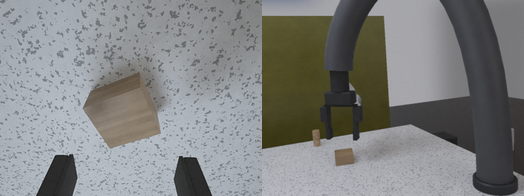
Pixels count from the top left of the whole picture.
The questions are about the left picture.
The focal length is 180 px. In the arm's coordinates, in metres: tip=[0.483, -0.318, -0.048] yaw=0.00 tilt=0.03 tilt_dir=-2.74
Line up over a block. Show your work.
Block: pixel (122, 111)
Going straight down, the gripper lands at: (128, 127)
Offset right in the picture ≈ -0.004 m
Offset up in the picture ≈ 0.017 m
Picture right, in the arm's axes = (cos(yaw), sin(yaw)) = (cos(0.00), sin(0.00)) = (1.000, 0.000)
Picture up, in the arm's axes = (-sin(yaw), cos(yaw)) = (0.000, 1.000)
Move = offset right * picture right + offset up * picture up = -0.004 * (1.000, 0.000) + 0.017 * (0.000, 1.000) = (-0.004, 0.017) m
Goal = tip + move = (0.483, -0.318) + (-0.004, 0.017) = (0.479, -0.301) m
Length of the move = sqrt((-0.004)^2 + 0.017^2) = 0.017 m
Already lined up (within 0.02 m)? 0.017 < 0.02, so yes
